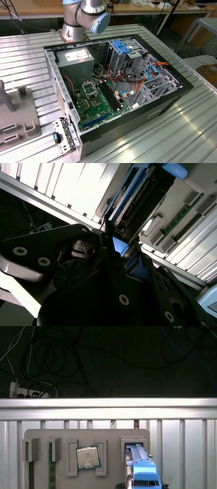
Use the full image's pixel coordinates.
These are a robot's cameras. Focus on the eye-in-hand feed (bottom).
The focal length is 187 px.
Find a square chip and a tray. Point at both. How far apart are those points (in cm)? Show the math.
Square chip: at (88, 457), depth ~ 29.8 cm
Tray: at (41, 439), depth ~ 30.6 cm
Difference across the image ~ 8.5 cm
Depth difference = 30.6 - 29.8 = 0.8 cm
Distance = sqrt(difference across the image**2 + depth difference**2) = sqrt(8.5**2 + 0.8**2) = 8.5 cm
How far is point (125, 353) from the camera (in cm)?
111.7
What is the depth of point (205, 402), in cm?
32.4
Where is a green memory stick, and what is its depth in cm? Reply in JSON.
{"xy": [51, 476], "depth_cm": 28.7}
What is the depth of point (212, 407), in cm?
32.5
